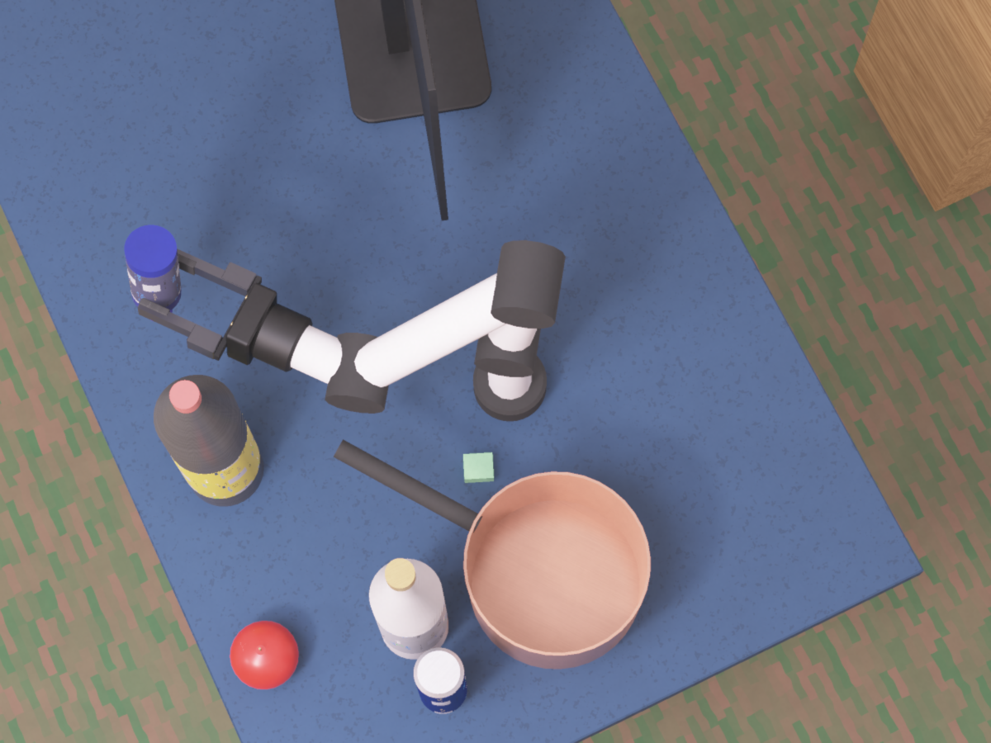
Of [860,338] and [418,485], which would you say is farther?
[860,338]

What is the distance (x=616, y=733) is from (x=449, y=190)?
1100 mm

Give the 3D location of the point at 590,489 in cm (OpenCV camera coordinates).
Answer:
(10.4, 13.0, 237.0)

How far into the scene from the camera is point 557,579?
7.934 ft

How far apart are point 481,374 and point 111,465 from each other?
115.5 cm

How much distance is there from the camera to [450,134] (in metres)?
2.576

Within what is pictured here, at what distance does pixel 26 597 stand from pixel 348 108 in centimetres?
117.4

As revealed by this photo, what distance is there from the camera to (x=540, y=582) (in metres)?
2.417

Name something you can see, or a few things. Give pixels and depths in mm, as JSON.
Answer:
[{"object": "bottle", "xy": [153, 266], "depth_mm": 2225}]

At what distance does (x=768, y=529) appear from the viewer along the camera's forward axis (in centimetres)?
243.5

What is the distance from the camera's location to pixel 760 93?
360.2 cm

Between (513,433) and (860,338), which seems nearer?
(513,433)

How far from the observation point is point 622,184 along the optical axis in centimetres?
255.5

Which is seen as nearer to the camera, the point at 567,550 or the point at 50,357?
the point at 567,550

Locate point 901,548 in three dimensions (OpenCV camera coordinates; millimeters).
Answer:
(456, 199, 2428)

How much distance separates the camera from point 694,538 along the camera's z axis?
7.984ft

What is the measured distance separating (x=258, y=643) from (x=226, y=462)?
8.11 inches

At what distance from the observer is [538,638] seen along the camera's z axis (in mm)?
2400
